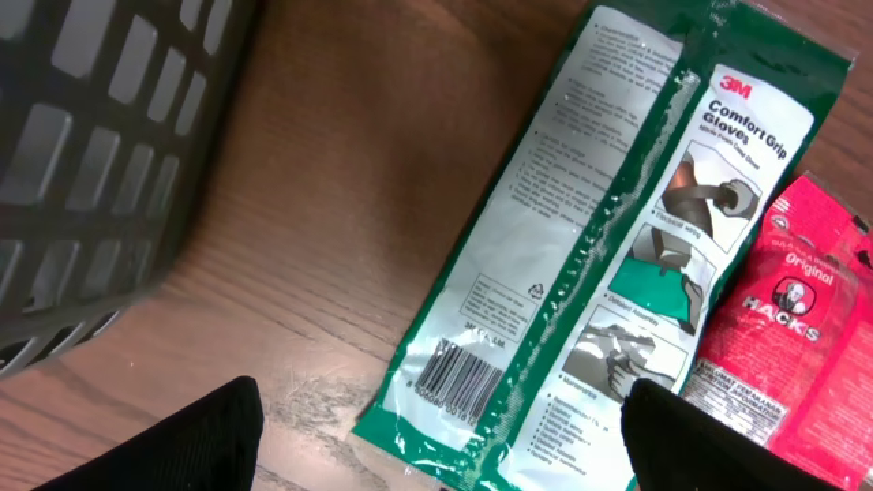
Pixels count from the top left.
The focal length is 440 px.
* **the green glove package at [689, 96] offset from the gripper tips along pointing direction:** 163 millimeters.
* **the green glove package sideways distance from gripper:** Right: 128 millimeters.
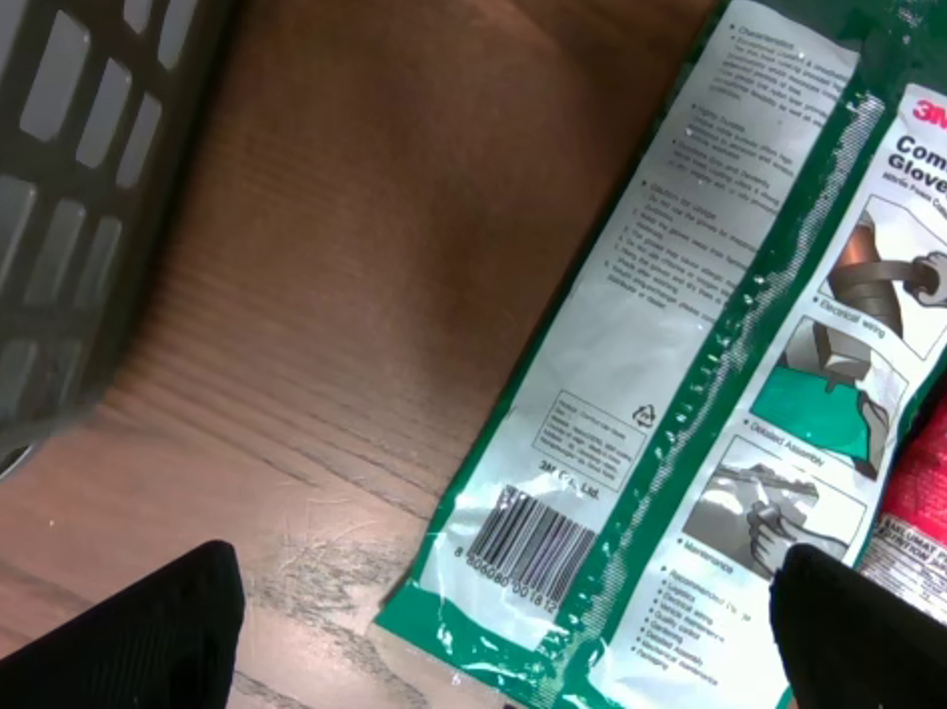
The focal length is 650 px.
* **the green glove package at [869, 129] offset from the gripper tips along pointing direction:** 163 millimeters.
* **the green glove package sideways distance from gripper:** Right: 129 millimeters.
